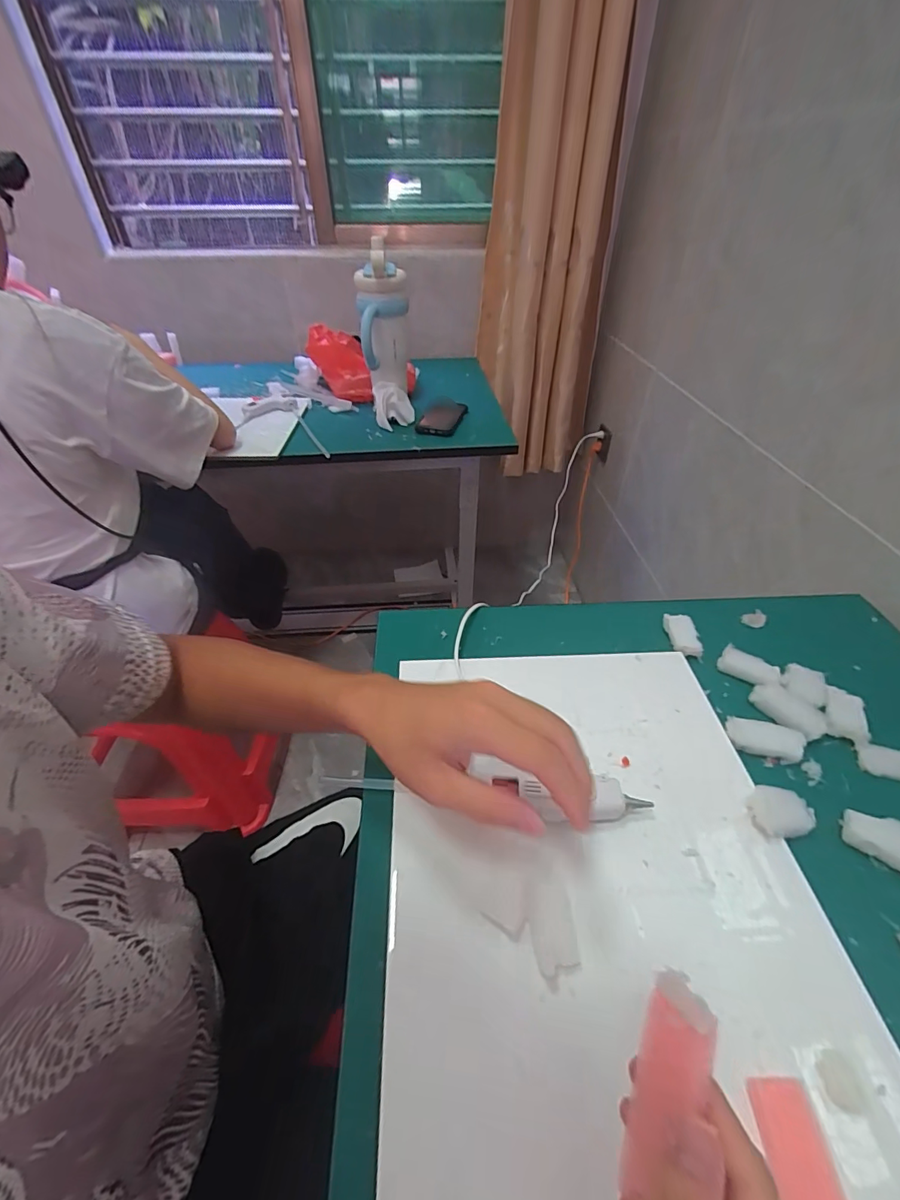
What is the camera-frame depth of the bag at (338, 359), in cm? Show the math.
Edges: (316, 324), (370, 402)
True size parallel to the image plane: about 21.7 cm
Size in pixels = sqrt((370 - 316)^2 + (402 - 324)^2) = 95 px
Focal length: about 460 px
Depth = focal length * true size / size in pixels = 460 * 21.7 / 95 = 105.1 cm
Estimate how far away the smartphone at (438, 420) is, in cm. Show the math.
Edges: (416, 432), (466, 405)
True size parallel to the image plane: about 12.1 cm
Size in pixels = sqrt((466 - 416)^2 + (432 - 405)^2) = 57 px
Depth = focal length * true size / size in pixels = 460 * 12.1 / 57 = 97.6 cm
